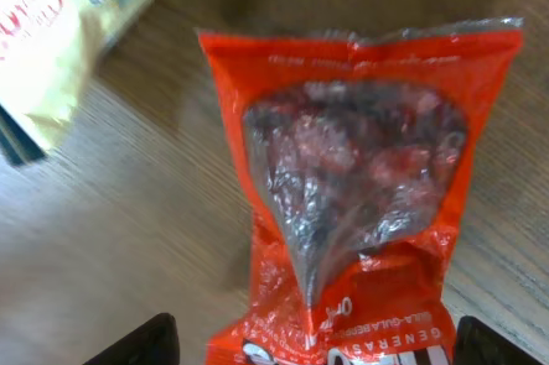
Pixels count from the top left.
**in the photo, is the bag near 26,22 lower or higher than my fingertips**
higher

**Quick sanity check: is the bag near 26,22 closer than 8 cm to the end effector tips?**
no

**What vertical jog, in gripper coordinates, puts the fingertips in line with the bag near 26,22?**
up 6.6 cm

